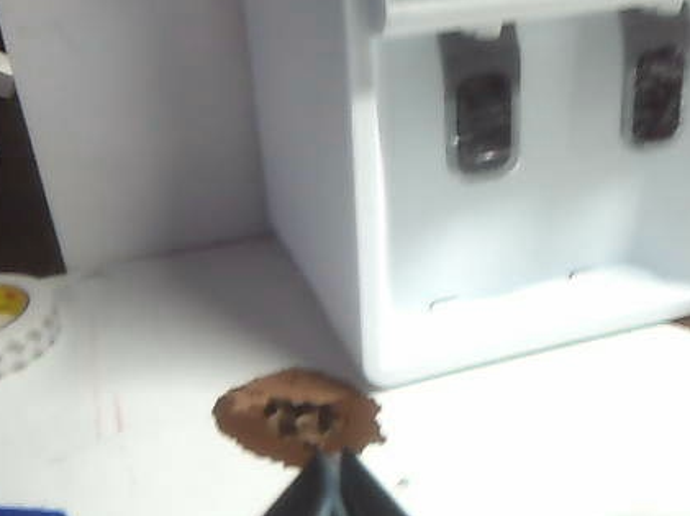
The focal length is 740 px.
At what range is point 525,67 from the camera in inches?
16.21

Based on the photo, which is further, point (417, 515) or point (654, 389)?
point (654, 389)

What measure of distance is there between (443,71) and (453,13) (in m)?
0.042

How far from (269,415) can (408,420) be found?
82 mm

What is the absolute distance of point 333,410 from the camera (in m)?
0.432

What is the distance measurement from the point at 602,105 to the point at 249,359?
266 mm

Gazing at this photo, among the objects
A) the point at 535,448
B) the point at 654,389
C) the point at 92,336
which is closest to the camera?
the point at 535,448

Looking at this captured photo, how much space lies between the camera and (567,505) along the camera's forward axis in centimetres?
35.8

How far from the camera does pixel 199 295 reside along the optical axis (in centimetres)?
56.1

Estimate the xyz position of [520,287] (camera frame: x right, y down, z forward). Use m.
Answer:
(0.117, 0.020, 0.500)

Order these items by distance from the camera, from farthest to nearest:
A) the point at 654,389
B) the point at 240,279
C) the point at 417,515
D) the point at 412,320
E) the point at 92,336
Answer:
the point at 240,279
the point at 92,336
the point at 412,320
the point at 654,389
the point at 417,515

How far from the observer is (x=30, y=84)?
21.64 inches

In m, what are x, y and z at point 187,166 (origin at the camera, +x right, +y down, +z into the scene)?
(-0.128, -0.074, 0.605)

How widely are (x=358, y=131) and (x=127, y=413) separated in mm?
222

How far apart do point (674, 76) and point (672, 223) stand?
11.7 cm

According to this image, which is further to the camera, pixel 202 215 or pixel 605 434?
pixel 202 215

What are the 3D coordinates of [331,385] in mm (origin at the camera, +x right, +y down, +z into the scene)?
(-8, 79, 452)

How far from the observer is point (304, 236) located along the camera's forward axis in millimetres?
511

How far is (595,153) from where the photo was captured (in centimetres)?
46.5

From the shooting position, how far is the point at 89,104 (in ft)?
1.856

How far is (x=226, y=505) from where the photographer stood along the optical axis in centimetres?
37.2

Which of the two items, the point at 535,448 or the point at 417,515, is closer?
the point at 417,515

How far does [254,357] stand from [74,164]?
0.748 ft
